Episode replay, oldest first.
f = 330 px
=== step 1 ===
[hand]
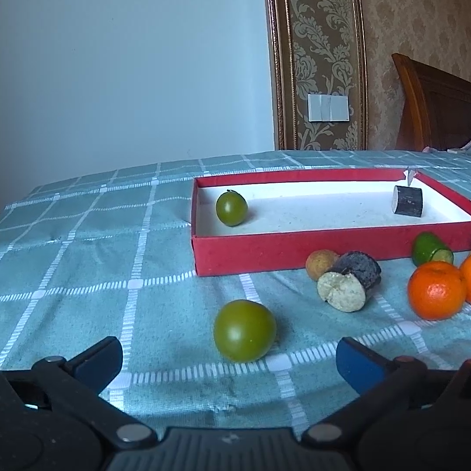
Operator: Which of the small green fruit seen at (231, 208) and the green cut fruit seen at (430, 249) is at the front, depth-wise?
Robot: the green cut fruit
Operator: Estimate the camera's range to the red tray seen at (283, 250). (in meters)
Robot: approx. 0.245 m
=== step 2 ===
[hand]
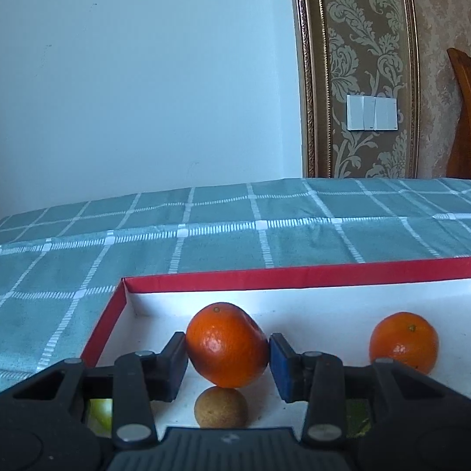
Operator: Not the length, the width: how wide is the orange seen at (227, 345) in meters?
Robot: approx. 0.033 m
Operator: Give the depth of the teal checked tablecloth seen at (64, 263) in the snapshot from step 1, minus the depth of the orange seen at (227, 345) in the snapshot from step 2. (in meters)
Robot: 0.161 m
